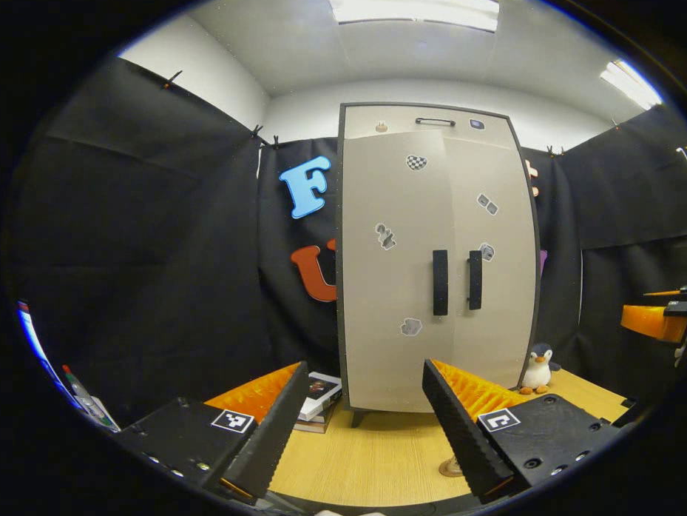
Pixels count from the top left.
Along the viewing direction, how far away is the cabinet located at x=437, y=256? 44.5 cm.
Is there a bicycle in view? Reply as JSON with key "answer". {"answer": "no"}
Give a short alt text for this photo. Robot gripper facing a closed beige cabinet
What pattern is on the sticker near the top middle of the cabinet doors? black and white checks
